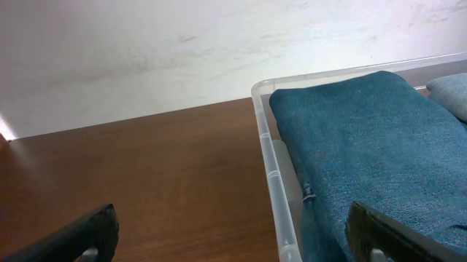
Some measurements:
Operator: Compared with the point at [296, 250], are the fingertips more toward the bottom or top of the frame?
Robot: The fingertips are nearer the top of the frame than the point at [296, 250].
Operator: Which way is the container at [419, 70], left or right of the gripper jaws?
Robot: The answer is right.
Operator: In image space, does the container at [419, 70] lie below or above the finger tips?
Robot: In the camera image, the container at [419, 70] is above the finger tips.
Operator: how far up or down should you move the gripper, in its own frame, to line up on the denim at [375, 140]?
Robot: Shift 1.0 inches down.
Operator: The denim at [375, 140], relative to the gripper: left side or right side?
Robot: Right, no doubt.
